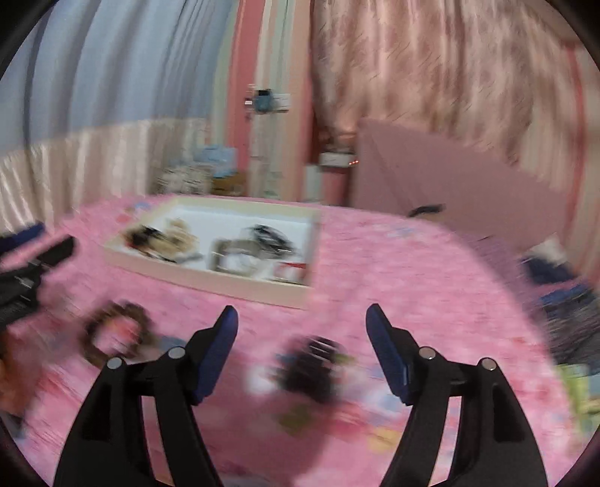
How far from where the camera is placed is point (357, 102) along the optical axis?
93.5 cm

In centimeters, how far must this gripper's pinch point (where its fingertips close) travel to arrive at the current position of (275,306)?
12.9

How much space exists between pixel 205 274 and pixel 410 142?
1.088 m

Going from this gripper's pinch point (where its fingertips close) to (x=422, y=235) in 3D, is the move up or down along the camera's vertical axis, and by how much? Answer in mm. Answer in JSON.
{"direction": "up", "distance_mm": 59}

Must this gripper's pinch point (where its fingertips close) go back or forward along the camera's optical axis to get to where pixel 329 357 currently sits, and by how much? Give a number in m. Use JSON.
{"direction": "forward", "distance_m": 0.021}

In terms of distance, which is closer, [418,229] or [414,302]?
[414,302]

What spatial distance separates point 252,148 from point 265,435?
1.198 meters

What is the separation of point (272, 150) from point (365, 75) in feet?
1.983

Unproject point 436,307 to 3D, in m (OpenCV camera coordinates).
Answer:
(0.175, 0.080, 0.253)

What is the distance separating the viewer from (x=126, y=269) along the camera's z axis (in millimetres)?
268

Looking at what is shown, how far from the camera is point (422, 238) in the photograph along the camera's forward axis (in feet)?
1.431

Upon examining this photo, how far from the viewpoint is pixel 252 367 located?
0.177 metres

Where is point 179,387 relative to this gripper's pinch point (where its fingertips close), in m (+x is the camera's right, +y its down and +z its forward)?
(-0.039, 0.007, -0.075)

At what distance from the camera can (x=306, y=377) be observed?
0.147 meters

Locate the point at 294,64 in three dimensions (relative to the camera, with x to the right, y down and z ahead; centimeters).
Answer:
(-3.3, -89.4, 87.7)

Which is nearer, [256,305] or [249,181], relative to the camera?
[256,305]

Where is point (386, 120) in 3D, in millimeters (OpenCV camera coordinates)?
(428, -629, 979)

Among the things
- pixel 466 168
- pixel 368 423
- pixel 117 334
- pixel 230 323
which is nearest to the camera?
pixel 230 323

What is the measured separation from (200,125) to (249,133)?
0.287 meters

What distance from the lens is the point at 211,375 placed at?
72 mm

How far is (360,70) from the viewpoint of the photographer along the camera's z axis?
0.827 metres

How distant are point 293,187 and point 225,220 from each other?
2.600 ft

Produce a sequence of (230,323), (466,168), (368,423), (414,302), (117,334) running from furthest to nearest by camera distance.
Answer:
(466,168) > (414,302) > (117,334) > (368,423) > (230,323)

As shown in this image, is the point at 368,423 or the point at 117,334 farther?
the point at 117,334

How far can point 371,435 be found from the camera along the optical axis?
0.122m

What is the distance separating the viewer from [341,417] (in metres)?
0.139

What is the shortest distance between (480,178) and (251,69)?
4.436ft
